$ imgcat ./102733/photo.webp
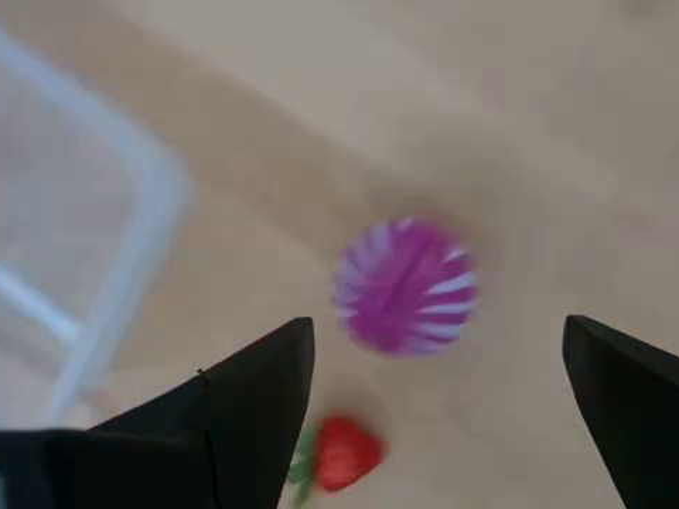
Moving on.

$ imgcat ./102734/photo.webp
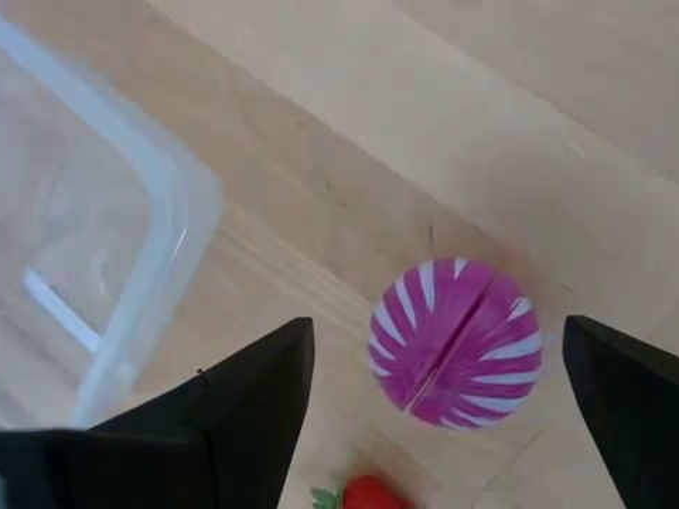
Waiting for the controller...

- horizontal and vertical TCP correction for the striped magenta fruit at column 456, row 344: right 7 mm, down 14 mm
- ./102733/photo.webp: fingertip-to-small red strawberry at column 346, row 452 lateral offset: left 30 mm
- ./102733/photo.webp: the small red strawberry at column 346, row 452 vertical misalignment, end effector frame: down 92 mm
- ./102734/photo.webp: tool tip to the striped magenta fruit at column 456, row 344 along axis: 19 mm
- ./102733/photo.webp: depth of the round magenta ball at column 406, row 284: 164 mm
